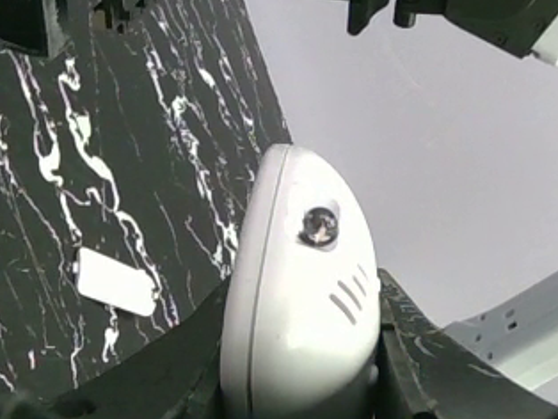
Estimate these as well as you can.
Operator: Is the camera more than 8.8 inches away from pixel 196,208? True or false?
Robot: True
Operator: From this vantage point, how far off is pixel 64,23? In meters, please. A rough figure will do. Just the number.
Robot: 0.30
